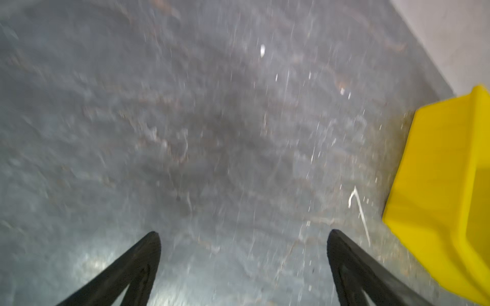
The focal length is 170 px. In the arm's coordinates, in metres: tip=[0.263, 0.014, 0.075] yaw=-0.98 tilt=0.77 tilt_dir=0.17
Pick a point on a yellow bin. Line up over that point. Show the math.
Yellow bin: pixel (436, 215)
Spot straight below the gripper: (215, 224)
Error right in the picture ≈ 0.229 m
Error up in the picture ≈ 0.002 m
Picture right, in the arm's axes = (cos(yaw), sin(yaw)) = (cos(-0.98), sin(-0.98)) = (0.557, -0.830)
Picture up, in the arm's axes = (-sin(yaw), cos(yaw)) = (0.830, 0.557)
Move = error right * picture right + error up * picture up = 0.229 * (0.557, -0.830) + 0.002 * (0.830, 0.557) = (0.129, -0.189) m
Target = tip + move = (0.263, 0.014) + (0.129, -0.189) = (0.392, -0.175) m
Distance to move = sqrt(0.129^2 + (-0.189)^2) = 0.229 m
Lined up already (within 0.02 m)? 0.229 >= 0.02, so no
